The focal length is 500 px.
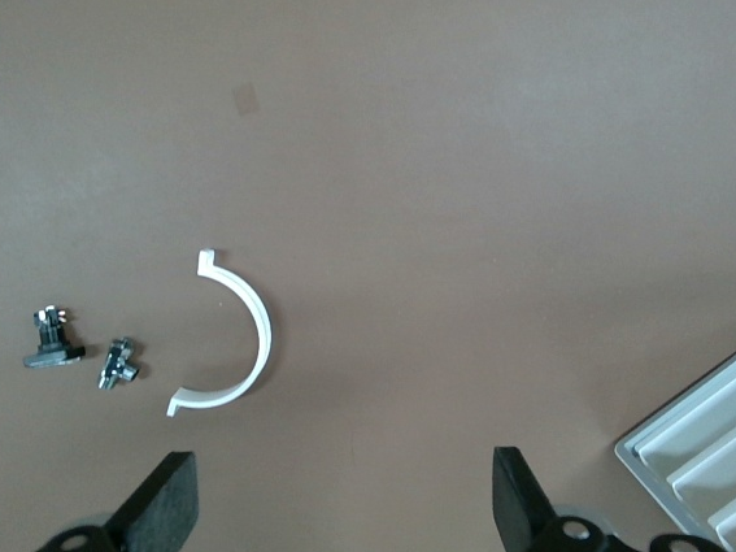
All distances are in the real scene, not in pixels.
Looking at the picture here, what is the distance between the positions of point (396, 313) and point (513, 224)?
15.8 cm

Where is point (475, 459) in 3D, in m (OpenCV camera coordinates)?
(0.124, 0.211, 0.577)

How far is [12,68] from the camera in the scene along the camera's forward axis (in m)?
0.534

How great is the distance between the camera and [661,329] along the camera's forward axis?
1.774 ft

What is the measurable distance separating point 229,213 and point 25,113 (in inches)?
9.52

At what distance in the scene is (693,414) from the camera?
52.7cm

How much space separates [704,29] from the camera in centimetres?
49.0

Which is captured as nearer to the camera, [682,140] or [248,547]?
[682,140]

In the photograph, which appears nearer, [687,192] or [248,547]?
[687,192]

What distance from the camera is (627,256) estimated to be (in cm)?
53.0

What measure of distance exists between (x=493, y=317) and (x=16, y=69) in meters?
0.574

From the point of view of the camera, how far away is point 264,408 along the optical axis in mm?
581

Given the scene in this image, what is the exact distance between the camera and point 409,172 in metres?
0.529

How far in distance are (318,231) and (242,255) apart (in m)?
0.088

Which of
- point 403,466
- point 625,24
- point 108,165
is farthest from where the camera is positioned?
point 403,466

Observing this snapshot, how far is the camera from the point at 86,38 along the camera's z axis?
0.525m

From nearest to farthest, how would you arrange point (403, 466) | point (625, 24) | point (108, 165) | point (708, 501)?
point (708, 501) < point (625, 24) < point (108, 165) < point (403, 466)

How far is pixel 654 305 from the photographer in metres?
0.537

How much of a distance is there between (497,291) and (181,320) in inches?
13.90

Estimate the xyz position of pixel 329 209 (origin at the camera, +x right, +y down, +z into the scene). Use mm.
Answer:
(-41, -71, 540)

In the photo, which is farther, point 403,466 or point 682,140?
point 403,466

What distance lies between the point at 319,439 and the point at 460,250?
270 mm

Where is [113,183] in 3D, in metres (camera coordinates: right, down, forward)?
(-0.276, -0.100, 0.548)
